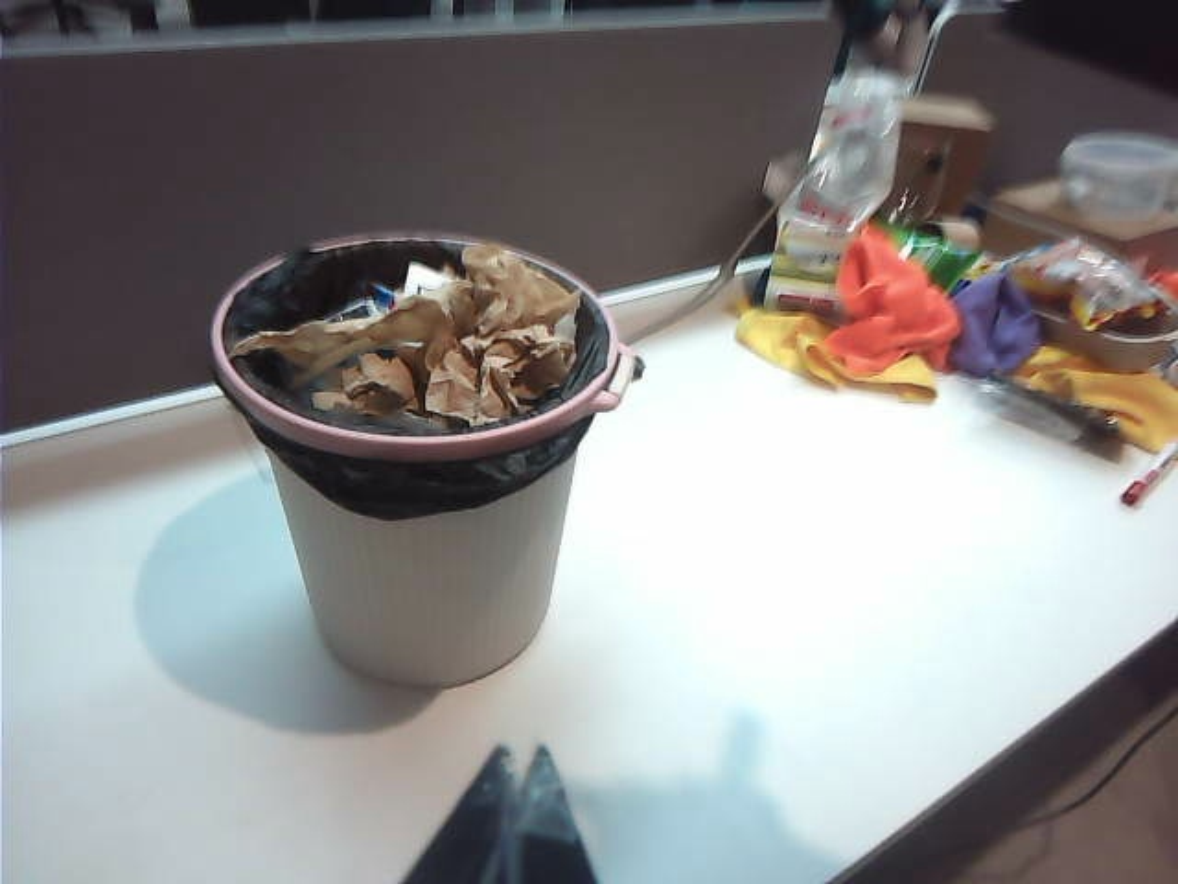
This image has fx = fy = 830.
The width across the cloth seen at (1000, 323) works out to 9.2 cm.
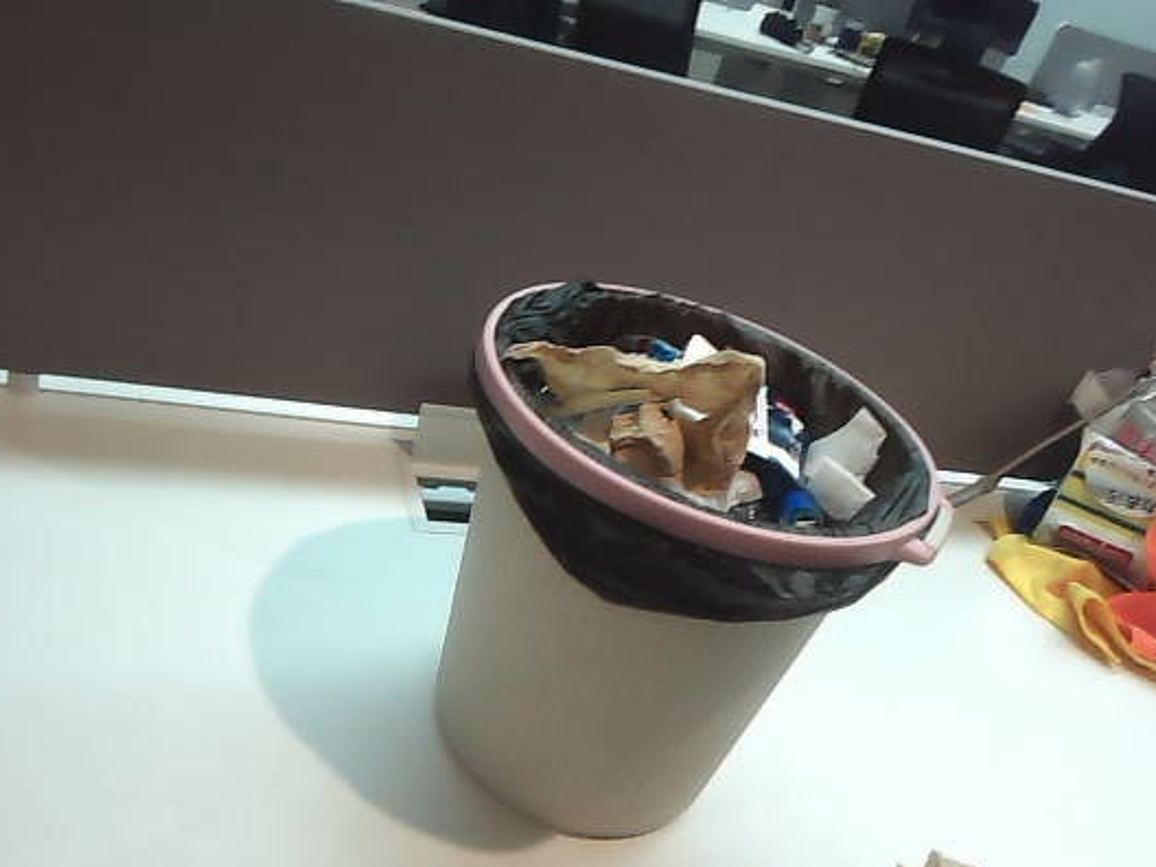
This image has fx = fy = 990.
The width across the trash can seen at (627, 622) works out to 22.1 cm.
